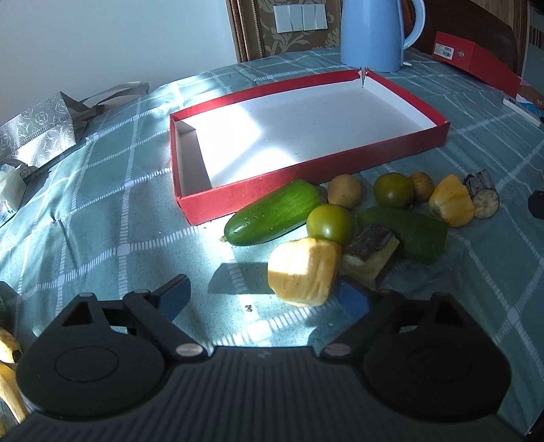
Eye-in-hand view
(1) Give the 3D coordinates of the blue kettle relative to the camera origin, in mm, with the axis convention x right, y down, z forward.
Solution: (234, -370, 410)
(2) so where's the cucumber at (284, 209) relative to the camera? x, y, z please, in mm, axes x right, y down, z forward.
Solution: (15, -4, 179)
